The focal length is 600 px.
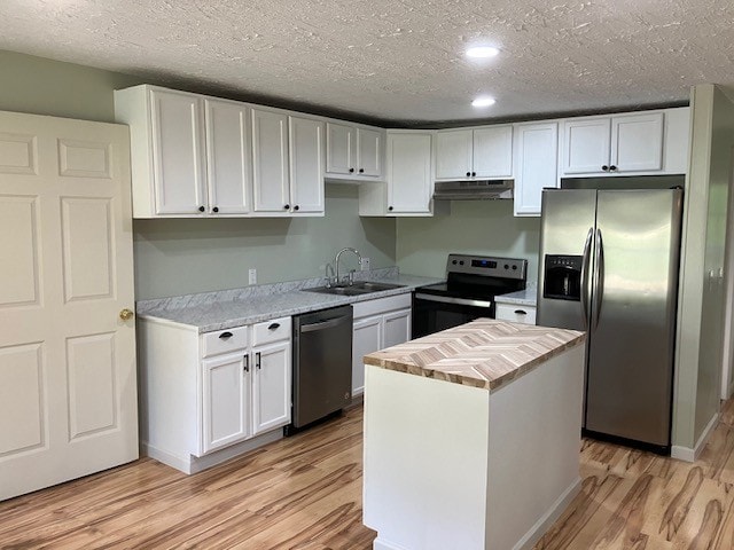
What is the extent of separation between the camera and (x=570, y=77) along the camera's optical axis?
3414 millimetres

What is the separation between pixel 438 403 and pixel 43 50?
2585 millimetres

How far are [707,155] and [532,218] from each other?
1.62 metres

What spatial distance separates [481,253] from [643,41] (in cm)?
282

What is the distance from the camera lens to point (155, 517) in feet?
9.76

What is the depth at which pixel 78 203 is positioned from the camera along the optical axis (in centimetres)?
326

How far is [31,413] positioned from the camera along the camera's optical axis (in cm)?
315

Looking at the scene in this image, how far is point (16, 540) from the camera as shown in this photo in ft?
8.98

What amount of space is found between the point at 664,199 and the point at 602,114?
4.10 ft

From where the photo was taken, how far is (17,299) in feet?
10.1

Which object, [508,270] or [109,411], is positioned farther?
[508,270]

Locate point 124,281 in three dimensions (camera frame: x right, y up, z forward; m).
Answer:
(-1.41, -0.04, 3.49)

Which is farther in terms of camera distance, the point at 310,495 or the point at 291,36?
the point at 310,495

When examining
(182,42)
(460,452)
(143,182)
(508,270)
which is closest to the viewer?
(460,452)

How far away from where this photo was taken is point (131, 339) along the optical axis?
11.6ft

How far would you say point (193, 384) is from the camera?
11.1ft

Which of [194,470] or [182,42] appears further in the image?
[194,470]

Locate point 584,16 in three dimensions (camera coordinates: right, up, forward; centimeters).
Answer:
(86, 102, 237)

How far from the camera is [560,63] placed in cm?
311

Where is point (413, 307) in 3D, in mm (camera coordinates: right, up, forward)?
(391, -275, 5059)

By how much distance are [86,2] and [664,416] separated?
3.79 m

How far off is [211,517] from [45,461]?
3.29ft

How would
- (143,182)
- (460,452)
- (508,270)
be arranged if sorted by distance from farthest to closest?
1. (508,270)
2. (143,182)
3. (460,452)
